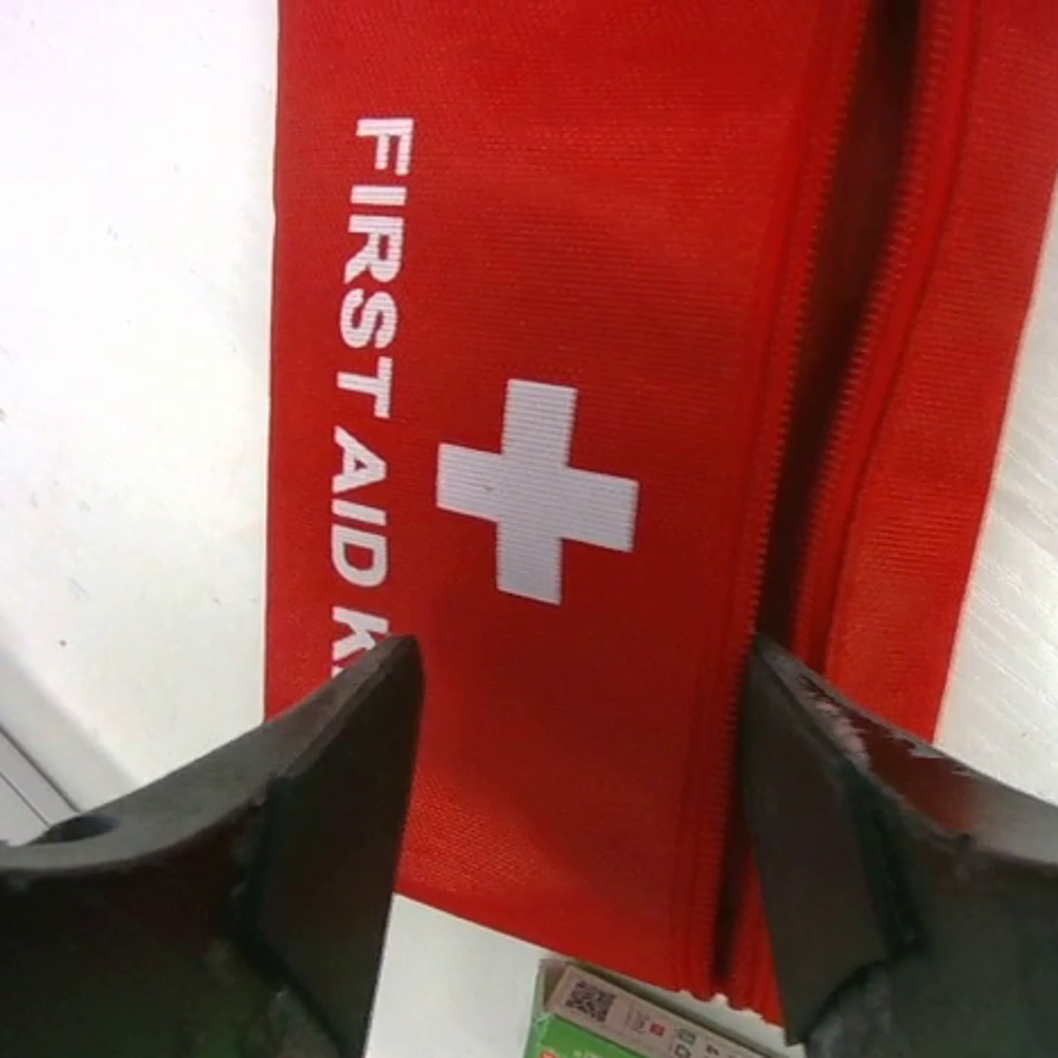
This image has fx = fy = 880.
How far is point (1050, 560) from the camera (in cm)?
14.0
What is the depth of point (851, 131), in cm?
11.6
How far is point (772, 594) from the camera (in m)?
0.134
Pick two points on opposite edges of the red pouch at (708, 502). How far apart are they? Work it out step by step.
Actual size ≈ 12.4 cm
Endpoints: (272, 494), (982, 508)
Size in pixels = √((982 - 272)² + (508 - 494)²) = 710 px
